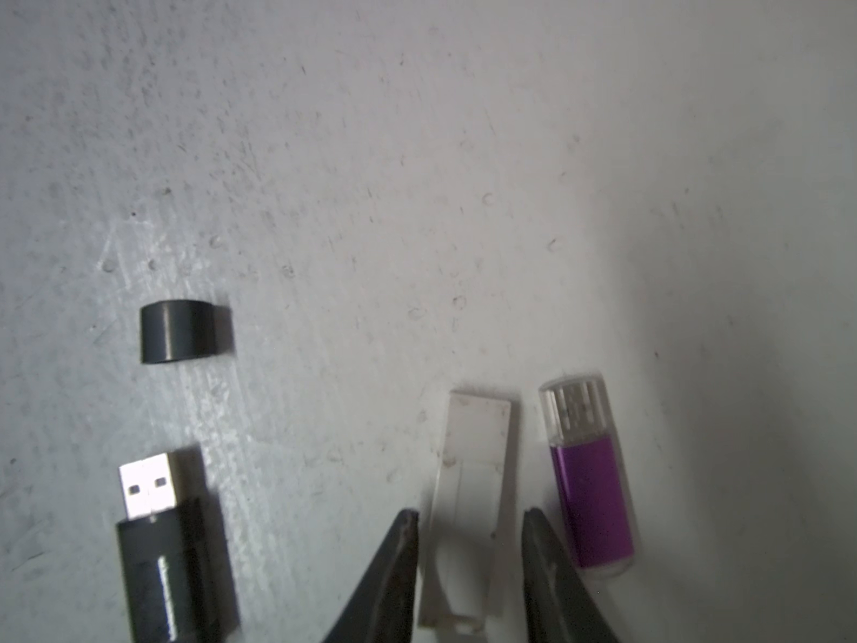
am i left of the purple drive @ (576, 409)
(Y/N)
Y.
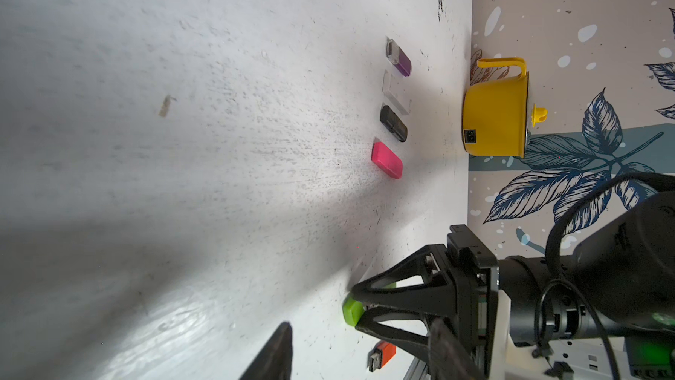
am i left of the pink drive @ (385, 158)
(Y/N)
Y.
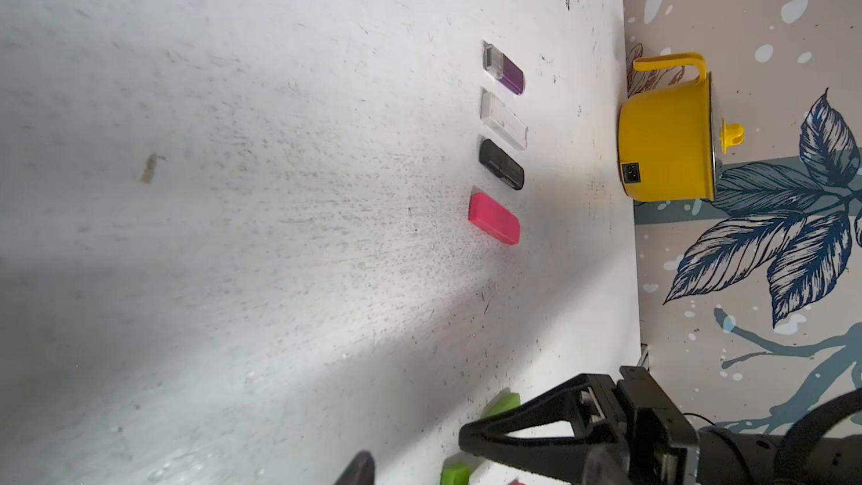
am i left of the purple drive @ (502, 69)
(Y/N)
Y.
